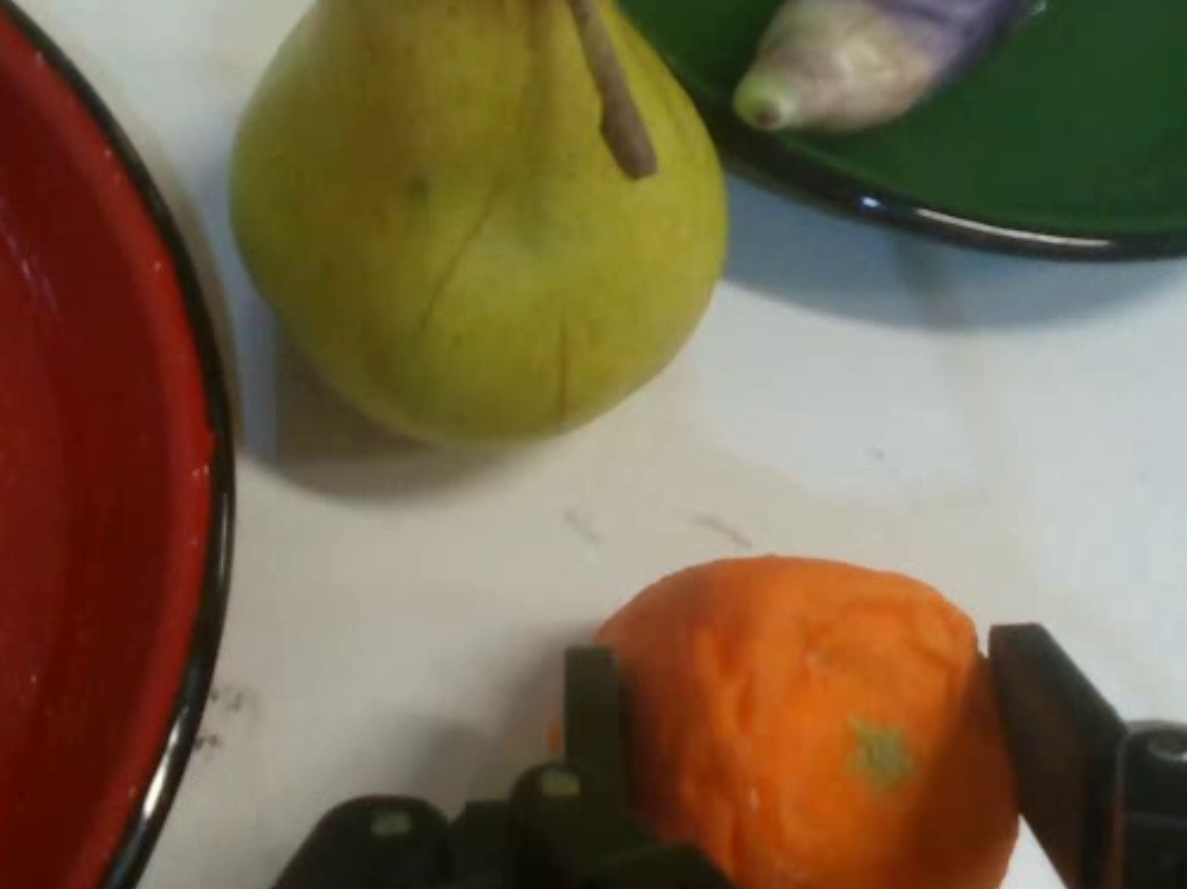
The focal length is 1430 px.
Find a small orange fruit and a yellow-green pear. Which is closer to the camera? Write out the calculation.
Small orange fruit: pixel (821, 740), depth ≈ 16.1 cm
Yellow-green pear: pixel (476, 184), depth ≈ 18.4 cm
Compare the depths: 16.1 < 18.4
Answer: small orange fruit
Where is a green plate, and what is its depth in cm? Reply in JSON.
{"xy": [1114, 112], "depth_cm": 29.7}
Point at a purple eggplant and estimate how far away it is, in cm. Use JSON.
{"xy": [900, 13], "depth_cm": 25.3}
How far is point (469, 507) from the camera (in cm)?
24.0
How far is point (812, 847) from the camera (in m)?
0.155
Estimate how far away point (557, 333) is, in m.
0.197
